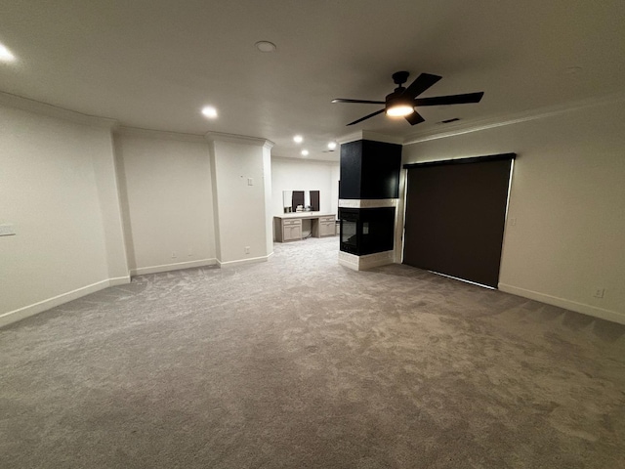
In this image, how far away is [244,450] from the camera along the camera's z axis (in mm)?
1492

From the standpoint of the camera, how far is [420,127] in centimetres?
444

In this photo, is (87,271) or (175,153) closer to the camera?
(87,271)

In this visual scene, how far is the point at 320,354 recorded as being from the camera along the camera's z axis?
94.0 inches

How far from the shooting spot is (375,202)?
503 centimetres

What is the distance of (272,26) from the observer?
1739 millimetres

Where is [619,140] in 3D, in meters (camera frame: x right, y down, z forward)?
(3.69, -1.13, 2.93)

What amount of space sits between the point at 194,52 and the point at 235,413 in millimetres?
2864

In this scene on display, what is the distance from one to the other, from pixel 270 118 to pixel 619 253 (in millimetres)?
4959

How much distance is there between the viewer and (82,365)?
7.33 ft

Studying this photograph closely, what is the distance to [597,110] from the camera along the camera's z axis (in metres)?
3.04

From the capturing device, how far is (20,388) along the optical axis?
198 cm

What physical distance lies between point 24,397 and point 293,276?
3.36 meters

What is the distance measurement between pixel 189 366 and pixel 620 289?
499 cm

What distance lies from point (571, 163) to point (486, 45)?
2503 millimetres

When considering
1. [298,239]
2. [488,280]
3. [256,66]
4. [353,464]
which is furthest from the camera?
[298,239]

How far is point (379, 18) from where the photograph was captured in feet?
5.45

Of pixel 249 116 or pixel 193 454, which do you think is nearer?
pixel 193 454

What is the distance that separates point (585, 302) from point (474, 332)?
187cm

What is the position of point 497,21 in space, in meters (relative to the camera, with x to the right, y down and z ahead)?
(1.28, -1.47, 1.69)

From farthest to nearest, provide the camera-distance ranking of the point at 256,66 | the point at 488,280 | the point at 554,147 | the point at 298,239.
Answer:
the point at 298,239 → the point at 488,280 → the point at 554,147 → the point at 256,66

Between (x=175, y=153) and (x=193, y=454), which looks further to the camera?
(x=175, y=153)

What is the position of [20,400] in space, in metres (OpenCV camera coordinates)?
(-2.24, 1.27, 1.87)
